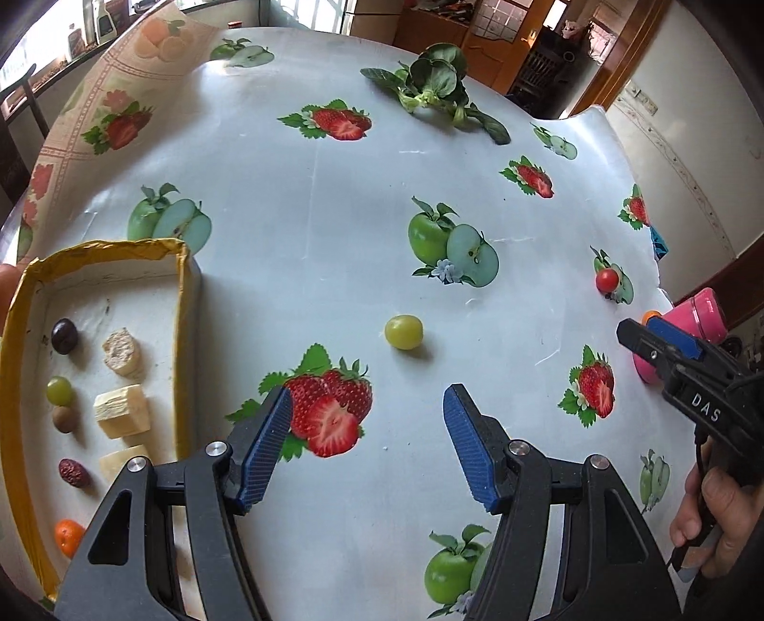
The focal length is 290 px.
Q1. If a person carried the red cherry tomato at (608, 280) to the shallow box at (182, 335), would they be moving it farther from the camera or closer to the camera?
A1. Closer.

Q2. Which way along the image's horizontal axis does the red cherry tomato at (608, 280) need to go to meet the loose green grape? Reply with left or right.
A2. Left.

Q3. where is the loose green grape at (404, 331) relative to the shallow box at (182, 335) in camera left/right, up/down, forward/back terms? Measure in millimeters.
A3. 132mm right, 1mm up, 47mm forward.

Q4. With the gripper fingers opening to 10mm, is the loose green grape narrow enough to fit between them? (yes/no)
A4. No.

